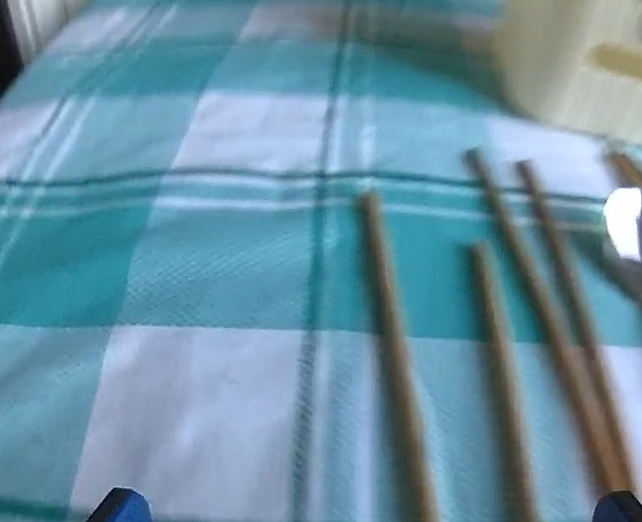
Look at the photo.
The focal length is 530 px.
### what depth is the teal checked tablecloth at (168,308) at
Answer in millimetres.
roughly 211 millimetres

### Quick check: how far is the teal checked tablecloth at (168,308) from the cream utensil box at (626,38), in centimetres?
roughly 29.0 centimetres

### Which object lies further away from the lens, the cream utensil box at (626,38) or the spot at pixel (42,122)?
the spot at pixel (42,122)

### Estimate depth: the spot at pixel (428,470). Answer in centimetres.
roughly 16.6 centimetres

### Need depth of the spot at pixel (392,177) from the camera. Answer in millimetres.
roughly 270 millimetres

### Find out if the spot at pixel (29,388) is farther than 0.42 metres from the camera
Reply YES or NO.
NO

